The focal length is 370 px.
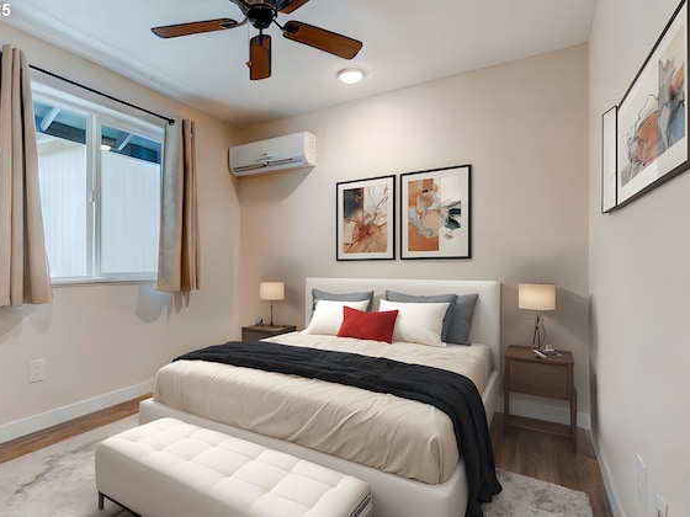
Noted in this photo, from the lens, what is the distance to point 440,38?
272 centimetres

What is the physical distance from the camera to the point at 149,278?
11.4ft

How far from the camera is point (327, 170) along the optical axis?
154 inches

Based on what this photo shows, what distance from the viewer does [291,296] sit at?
13.5 ft

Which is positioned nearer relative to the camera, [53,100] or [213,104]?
[53,100]

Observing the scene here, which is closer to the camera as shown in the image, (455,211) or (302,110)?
(455,211)

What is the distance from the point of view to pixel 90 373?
9.88ft

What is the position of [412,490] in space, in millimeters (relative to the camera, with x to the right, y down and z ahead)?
(269, 929, 1468)

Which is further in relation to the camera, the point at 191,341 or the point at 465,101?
the point at 191,341

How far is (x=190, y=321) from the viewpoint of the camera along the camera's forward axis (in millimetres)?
3849

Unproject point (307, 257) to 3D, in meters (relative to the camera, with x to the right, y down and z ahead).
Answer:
(-0.41, -0.01, 4.03)

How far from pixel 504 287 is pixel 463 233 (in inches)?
22.2

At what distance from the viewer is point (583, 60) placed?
2780 mm

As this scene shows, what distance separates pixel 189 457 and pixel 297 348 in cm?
105

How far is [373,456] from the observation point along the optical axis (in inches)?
62.3

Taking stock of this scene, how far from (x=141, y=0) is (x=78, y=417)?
3056 millimetres

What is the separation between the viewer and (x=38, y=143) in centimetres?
279

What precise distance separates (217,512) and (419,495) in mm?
760

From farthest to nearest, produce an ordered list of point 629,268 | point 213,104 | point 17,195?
1. point 213,104
2. point 17,195
3. point 629,268

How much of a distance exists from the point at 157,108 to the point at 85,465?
2989 mm

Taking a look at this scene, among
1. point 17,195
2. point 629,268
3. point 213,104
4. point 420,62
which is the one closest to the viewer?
point 629,268

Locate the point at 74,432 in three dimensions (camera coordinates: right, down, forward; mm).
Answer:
(-1937, 1249, 2647)

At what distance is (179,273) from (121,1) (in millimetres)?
2132
